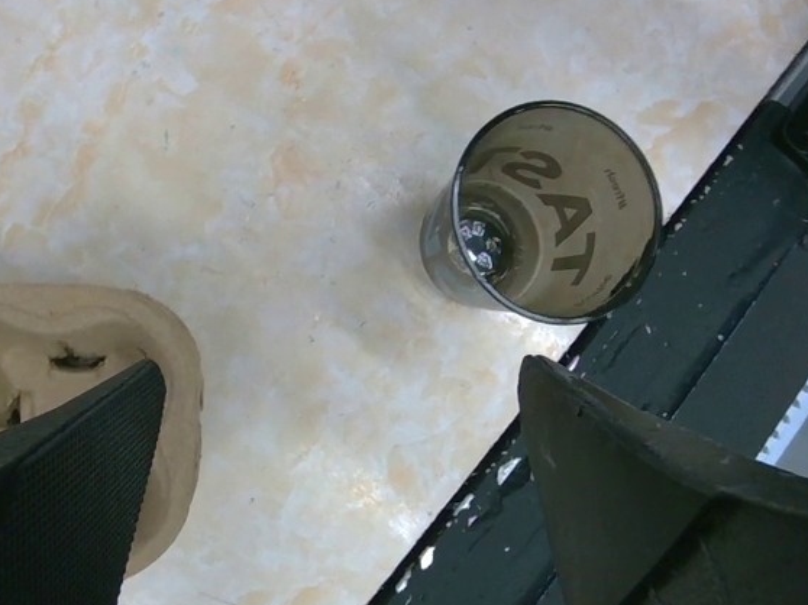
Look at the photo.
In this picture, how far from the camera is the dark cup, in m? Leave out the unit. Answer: 0.323
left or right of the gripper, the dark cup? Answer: right
